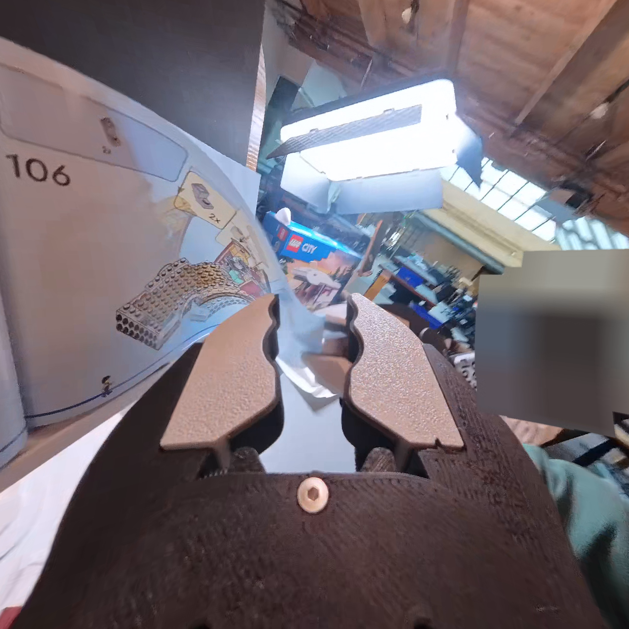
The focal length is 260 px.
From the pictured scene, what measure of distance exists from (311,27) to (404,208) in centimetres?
615.0

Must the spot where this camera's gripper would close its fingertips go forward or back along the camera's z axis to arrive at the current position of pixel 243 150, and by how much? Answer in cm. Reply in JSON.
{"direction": "forward", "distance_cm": 5.3}

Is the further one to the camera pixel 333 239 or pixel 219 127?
pixel 333 239

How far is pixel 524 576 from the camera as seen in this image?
0.041 meters

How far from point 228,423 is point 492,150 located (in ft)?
19.326

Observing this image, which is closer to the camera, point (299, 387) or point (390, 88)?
point (390, 88)

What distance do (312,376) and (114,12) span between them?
45.6 cm

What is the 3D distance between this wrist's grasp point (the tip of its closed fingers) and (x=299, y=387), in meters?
0.370

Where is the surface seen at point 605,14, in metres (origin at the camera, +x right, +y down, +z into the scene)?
(2.219, -2.284, 2.009)

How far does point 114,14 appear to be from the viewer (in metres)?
0.093

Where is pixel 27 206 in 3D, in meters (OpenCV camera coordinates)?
(-0.089, -0.033, 0.081)

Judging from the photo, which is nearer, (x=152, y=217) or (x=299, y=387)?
(x=152, y=217)

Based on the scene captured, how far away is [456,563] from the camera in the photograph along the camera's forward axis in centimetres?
4.2

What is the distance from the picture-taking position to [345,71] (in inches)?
184.17

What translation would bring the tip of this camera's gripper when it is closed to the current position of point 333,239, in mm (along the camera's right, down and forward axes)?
(43, -162, 458)

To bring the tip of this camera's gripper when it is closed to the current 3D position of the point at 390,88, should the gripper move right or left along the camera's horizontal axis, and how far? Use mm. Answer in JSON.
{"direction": "right", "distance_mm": 103}

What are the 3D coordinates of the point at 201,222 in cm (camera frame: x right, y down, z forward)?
(-6.3, -5.1, 14.6)

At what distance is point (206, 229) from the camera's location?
0.149m

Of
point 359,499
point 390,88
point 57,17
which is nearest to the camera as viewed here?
point 359,499

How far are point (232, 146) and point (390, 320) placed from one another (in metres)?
0.165

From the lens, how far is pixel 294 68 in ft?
16.297

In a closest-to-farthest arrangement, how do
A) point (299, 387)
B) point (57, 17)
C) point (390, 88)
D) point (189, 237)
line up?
point (57, 17) < point (189, 237) < point (390, 88) < point (299, 387)

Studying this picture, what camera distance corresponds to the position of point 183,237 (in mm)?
140

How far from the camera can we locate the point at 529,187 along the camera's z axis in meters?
4.660

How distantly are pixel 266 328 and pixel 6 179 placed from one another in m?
0.087

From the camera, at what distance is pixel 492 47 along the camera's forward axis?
3187 millimetres
